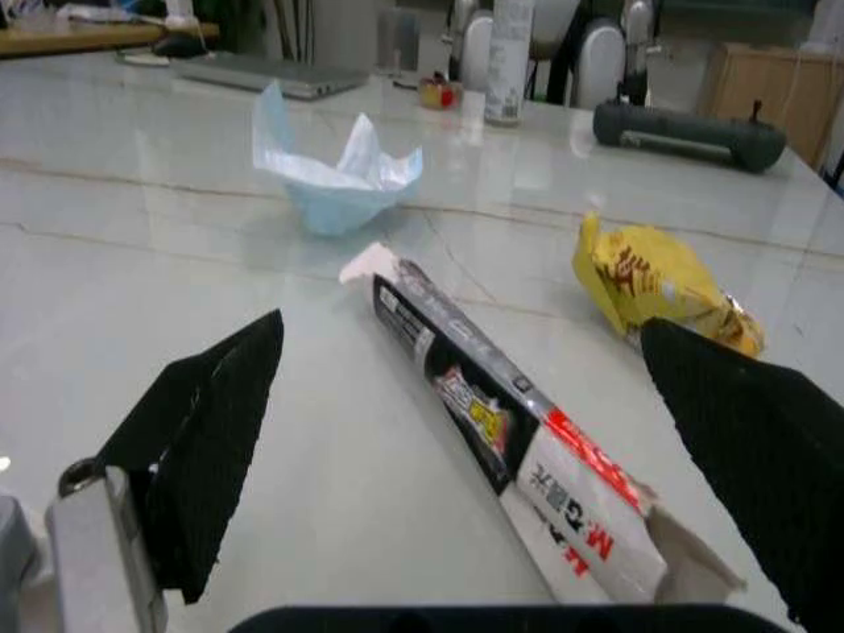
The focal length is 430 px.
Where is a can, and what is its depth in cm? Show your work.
Pixel: (496, 112)
Edge pixels: (489, 59), (526, 63)
Size in pixels = sqrt((526 - 489)^2 + (63 - 59)^2) = 37 px
Real size ≈ 5.0 cm
Distance = focal length * real size / size in pixels = 430 * 5.0 / 37 = 58.1 cm
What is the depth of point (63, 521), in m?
0.061
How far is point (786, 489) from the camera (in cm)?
7.7
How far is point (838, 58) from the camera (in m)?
1.463
